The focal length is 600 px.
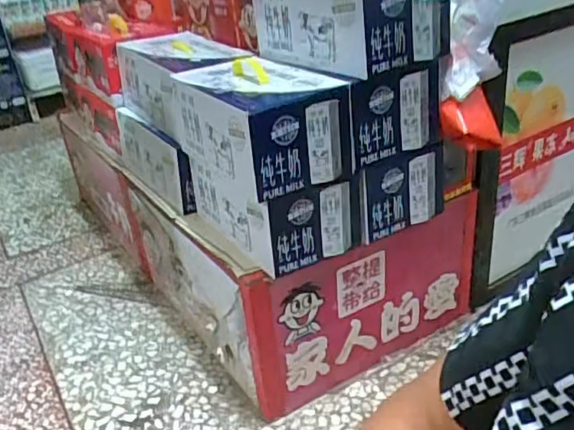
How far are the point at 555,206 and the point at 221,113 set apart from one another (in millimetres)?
887

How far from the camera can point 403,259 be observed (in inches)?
44.27

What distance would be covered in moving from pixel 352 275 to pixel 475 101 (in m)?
0.367

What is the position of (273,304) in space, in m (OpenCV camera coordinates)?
(-0.023, 0.145, 0.978)

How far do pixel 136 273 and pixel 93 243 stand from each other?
0.252 meters

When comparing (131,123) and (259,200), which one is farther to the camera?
(131,123)

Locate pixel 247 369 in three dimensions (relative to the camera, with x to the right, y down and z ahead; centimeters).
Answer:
(-7.1, 27.9, 108.2)

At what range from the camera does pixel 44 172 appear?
2.309 metres

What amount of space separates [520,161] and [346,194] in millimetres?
490

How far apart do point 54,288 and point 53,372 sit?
34.7cm

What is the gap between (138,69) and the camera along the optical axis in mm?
1226

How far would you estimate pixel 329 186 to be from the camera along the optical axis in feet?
3.066

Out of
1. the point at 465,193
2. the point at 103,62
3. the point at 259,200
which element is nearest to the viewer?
the point at 259,200

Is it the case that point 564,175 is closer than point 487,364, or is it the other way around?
point 487,364

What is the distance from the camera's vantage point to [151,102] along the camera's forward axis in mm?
1232

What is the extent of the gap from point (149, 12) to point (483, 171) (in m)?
0.990

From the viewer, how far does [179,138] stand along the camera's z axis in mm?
1116

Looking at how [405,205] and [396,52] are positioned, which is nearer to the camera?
[396,52]

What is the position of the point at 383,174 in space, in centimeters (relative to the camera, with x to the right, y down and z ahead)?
(15.9, -6.6, 99.6)

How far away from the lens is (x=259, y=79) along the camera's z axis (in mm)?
952

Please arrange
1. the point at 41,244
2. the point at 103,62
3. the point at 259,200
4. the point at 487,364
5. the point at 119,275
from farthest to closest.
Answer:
1. the point at 41,244
2. the point at 119,275
3. the point at 103,62
4. the point at 259,200
5. the point at 487,364

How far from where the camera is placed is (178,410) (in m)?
1.132

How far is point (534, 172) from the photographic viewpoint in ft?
4.227
